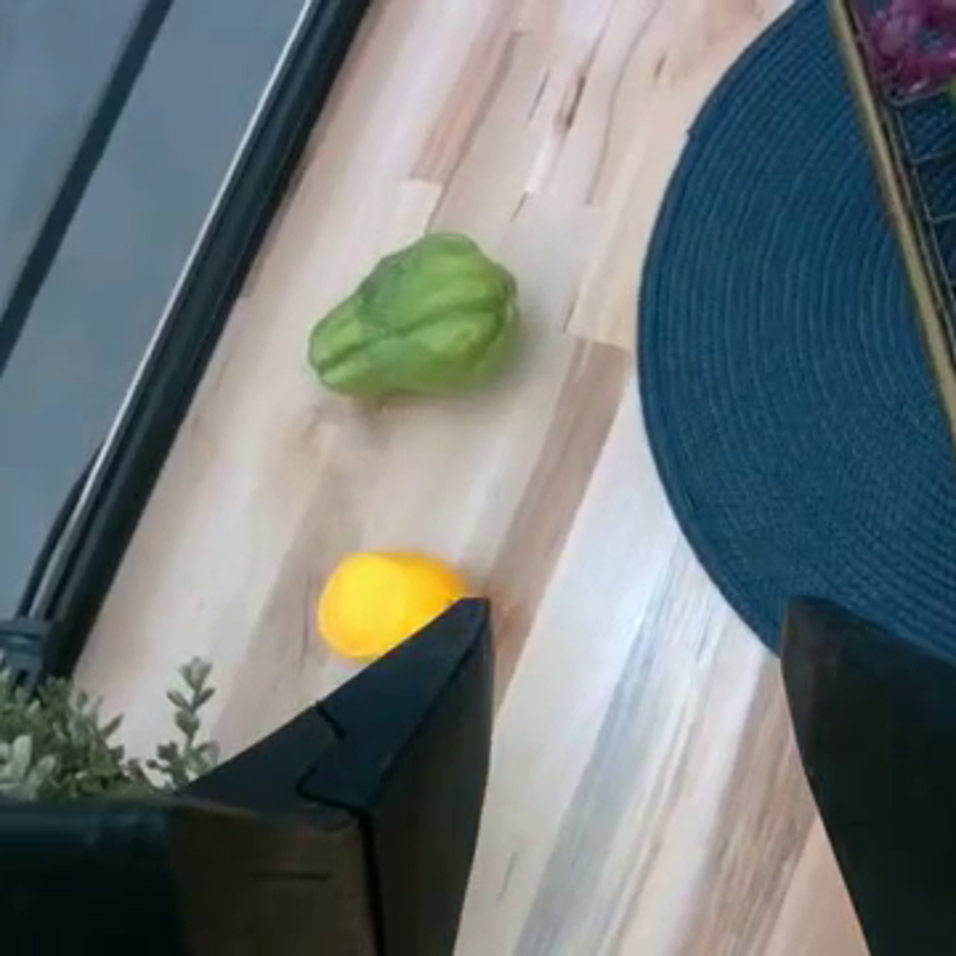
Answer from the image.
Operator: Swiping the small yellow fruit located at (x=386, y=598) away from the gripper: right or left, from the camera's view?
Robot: left
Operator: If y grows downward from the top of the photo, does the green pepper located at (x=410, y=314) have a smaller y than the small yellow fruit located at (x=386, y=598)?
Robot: yes
